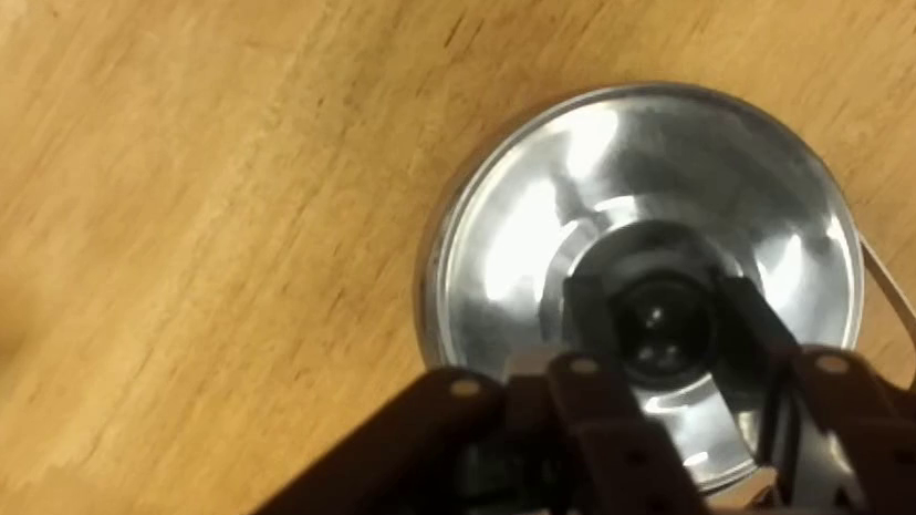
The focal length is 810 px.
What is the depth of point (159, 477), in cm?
28.1
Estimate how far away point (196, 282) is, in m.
0.268
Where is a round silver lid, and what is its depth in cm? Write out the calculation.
Location: (657, 154)
Edges: (431, 243), (846, 206)
Apparent size = √((846 - 431)² + (243 - 206)²) = 417 px
Real size ≈ 9.3 cm
Depth = focal length · real size / apparent size = 810 · 9.3 / 417 = 18.1 cm
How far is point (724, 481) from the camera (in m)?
0.191
